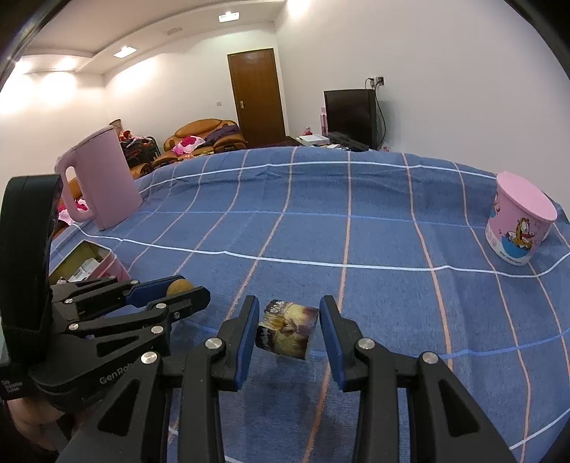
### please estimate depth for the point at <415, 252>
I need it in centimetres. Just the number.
20.3

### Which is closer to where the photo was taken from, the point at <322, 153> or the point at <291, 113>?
point at <322, 153>

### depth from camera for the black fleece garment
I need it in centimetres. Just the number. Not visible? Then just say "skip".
skip

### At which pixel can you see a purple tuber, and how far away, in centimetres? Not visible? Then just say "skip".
skip

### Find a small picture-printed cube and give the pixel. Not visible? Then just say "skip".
<286, 329>

